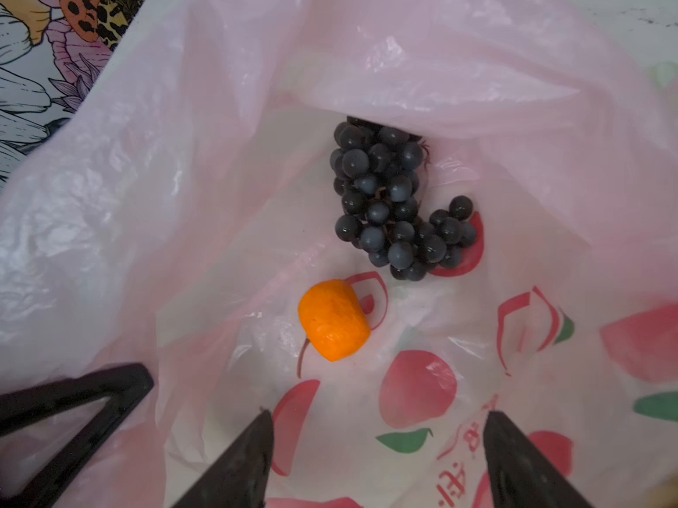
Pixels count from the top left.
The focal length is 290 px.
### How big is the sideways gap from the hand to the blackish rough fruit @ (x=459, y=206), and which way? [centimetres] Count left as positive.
-5.6

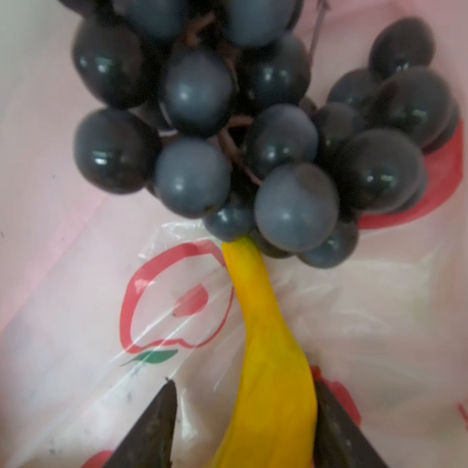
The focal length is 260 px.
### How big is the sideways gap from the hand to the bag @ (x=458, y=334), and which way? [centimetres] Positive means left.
-7.4

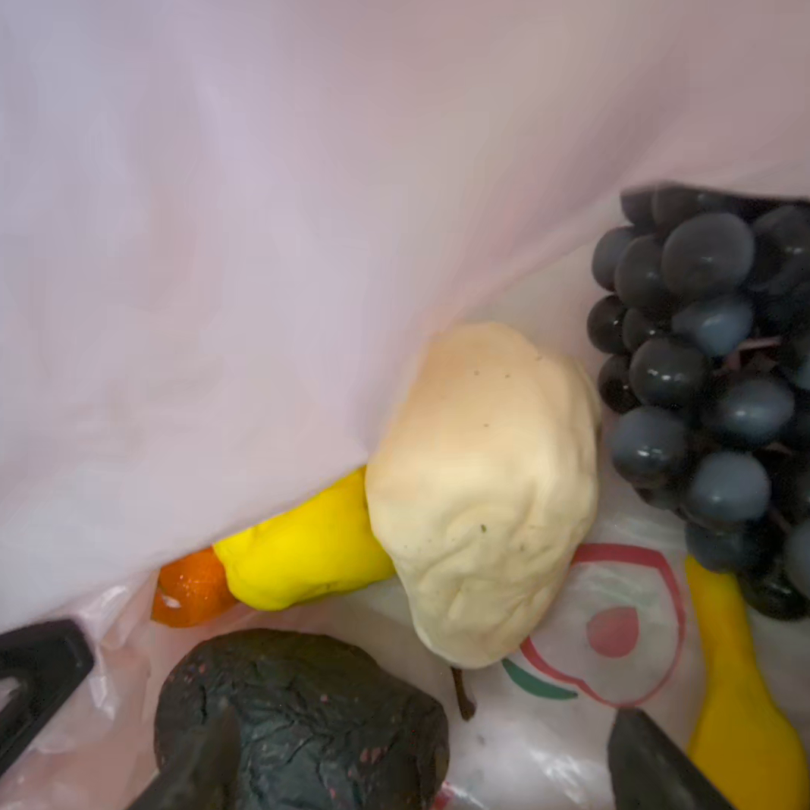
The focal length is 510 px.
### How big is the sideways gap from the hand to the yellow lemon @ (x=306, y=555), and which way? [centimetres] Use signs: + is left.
3.5

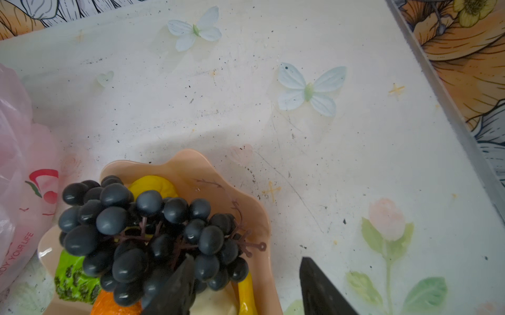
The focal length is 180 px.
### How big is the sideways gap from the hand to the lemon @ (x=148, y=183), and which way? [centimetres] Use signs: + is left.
10.9

